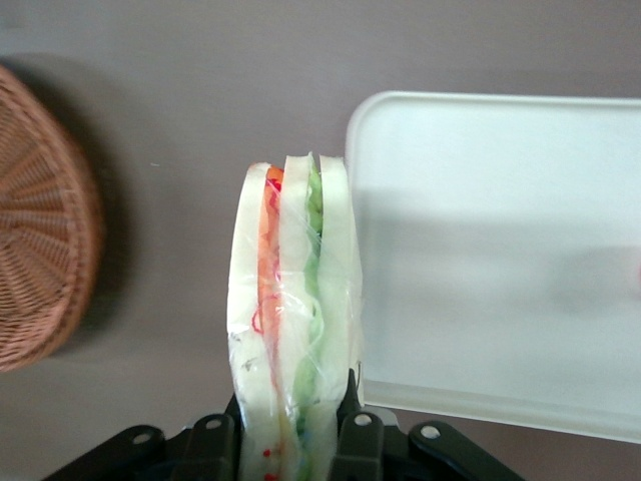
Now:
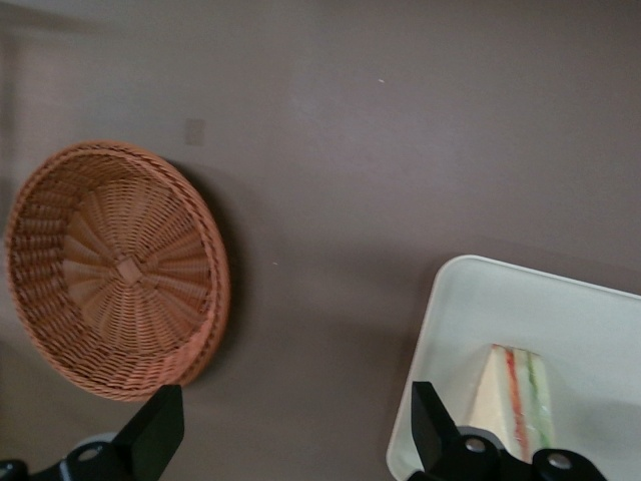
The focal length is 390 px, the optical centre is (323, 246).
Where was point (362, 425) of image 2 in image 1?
hidden
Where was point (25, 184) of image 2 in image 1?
out of view
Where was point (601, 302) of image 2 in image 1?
[561, 125]
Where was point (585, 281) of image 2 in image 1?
[538, 101]
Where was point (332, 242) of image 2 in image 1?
[216, 120]
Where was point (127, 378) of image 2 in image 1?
[3, 346]
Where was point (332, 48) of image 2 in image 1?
out of view
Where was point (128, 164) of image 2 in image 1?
out of view
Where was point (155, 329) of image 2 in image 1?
[29, 280]
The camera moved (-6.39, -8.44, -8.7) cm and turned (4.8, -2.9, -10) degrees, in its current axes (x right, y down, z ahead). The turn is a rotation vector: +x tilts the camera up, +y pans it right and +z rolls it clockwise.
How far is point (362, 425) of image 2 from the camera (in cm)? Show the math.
In image 1: hidden, so can't triangulate
Depth: about 43.7 cm
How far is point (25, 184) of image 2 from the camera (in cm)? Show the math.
In image 1: out of view, so can't triangulate
Depth: about 44.3 cm
